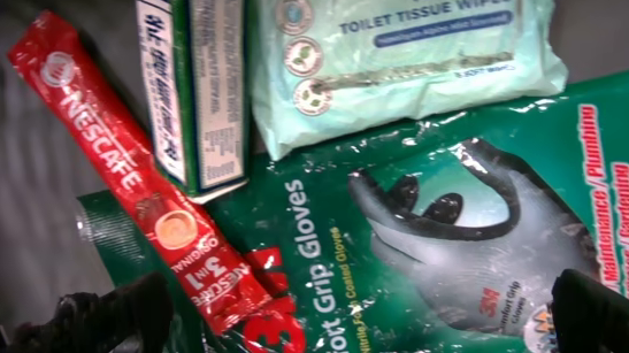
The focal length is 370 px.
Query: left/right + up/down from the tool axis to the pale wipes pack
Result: right by 13 mm, up by 54 mm
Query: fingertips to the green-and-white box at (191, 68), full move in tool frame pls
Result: left by 54 mm, up by 47 mm, forward by 49 mm
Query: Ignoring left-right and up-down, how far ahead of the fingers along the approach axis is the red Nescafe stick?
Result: ~74 mm
